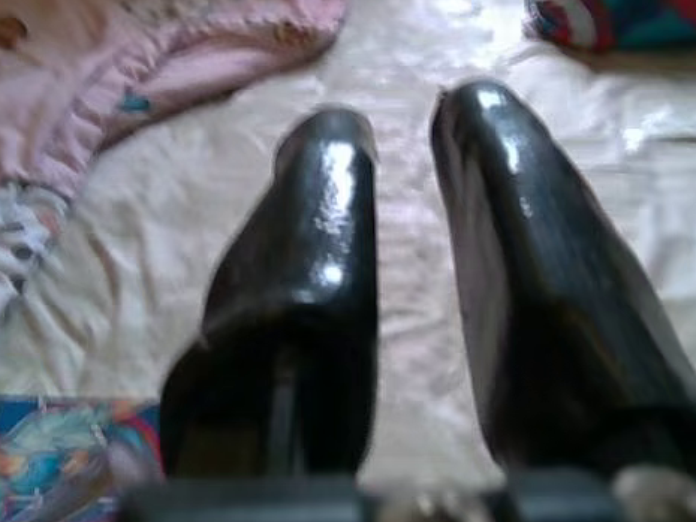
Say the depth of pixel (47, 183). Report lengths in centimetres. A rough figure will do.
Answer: Around 66 centimetres.
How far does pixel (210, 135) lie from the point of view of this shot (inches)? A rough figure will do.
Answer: Around 31 inches.
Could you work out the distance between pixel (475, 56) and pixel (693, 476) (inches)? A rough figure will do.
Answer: Around 40 inches.
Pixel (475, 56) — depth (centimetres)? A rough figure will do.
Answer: Around 98 centimetres.
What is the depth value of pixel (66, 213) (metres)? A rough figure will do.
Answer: Around 0.66 metres.
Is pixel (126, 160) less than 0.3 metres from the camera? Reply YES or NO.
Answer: NO.
